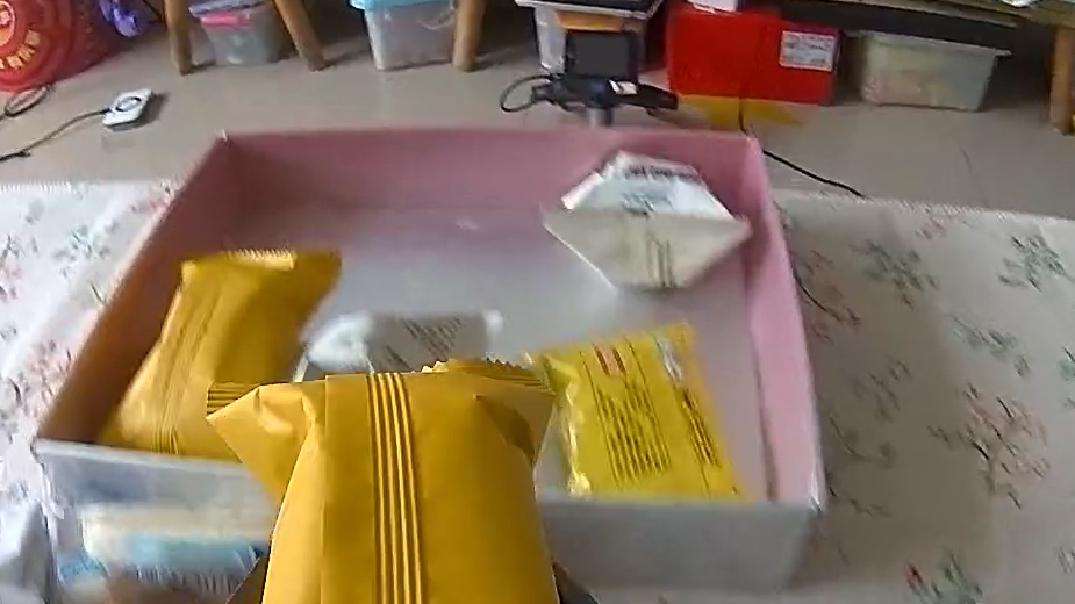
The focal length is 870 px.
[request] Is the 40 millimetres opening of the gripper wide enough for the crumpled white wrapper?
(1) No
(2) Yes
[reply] (1) No
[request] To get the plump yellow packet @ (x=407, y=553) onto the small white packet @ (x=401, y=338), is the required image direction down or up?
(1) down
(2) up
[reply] (2) up
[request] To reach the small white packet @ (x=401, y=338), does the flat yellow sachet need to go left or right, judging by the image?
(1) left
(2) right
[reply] (1) left
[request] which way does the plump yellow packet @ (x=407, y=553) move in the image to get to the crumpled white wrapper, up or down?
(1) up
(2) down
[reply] (1) up
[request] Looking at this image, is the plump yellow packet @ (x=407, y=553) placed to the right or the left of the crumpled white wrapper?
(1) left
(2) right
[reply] (1) left
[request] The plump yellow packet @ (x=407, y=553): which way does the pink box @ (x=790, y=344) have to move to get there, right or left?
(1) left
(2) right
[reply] (1) left
